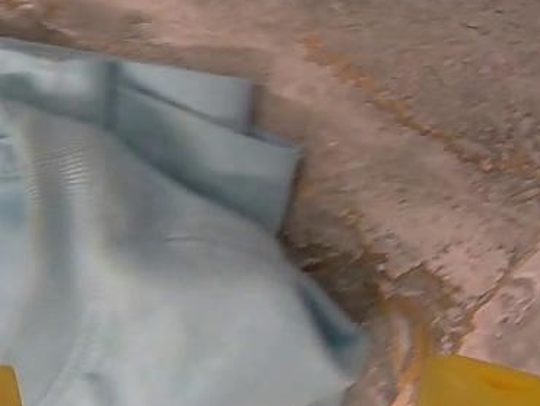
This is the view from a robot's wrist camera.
- the point at x=66, y=278 observed depth: 0.14 m
- camera-to-point at x=172, y=173 distance: 0.15 m
- real distance the point at x=66, y=278 to the point at x=349, y=376: 0.07 m
- the point at x=349, y=376 z distance from camera: 0.13 m
- the point at x=320, y=300 distance to camera: 0.14 m
- 3D dist the point at x=172, y=173 to the point at x=313, y=256: 0.04 m
- the point at x=320, y=300 distance from the point at x=123, y=91: 0.08 m
